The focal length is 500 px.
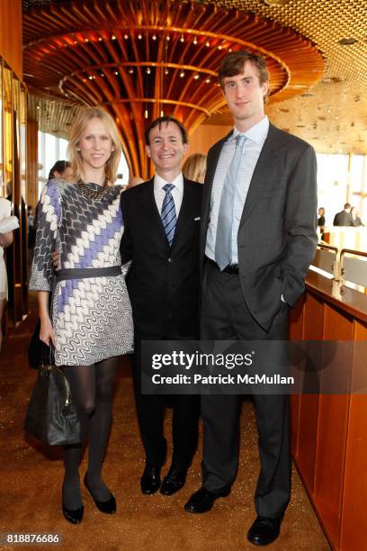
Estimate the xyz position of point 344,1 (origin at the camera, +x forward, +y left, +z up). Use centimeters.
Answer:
(739, -239, 408)

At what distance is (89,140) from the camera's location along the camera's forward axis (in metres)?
2.10

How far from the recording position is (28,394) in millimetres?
3941

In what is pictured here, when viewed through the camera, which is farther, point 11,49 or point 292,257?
point 11,49

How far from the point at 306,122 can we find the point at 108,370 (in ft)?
57.1

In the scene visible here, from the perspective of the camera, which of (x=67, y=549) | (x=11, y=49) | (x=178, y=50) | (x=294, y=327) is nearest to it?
(x=67, y=549)

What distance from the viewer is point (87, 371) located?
2117 millimetres

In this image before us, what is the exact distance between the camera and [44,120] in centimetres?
1786

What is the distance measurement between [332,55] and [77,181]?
9289 millimetres

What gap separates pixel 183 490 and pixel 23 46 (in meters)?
7.96

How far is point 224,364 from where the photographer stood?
230 centimetres

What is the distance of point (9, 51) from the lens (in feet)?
18.2

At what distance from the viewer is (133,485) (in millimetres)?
2568

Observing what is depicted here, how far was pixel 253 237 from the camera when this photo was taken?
2.01 meters

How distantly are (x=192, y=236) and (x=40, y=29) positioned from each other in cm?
702

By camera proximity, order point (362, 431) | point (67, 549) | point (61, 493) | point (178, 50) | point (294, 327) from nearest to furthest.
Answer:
point (362, 431) → point (67, 549) → point (61, 493) → point (294, 327) → point (178, 50)

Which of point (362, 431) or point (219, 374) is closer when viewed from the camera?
point (362, 431)

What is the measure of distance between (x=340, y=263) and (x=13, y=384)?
3020 mm

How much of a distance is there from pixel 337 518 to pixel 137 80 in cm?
855

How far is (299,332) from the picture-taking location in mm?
2834

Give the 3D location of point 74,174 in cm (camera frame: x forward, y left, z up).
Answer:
(215, 47, 44)

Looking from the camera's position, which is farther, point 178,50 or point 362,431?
point 178,50

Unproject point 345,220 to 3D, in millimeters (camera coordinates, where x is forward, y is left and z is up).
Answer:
(13289, -4346, 1481)
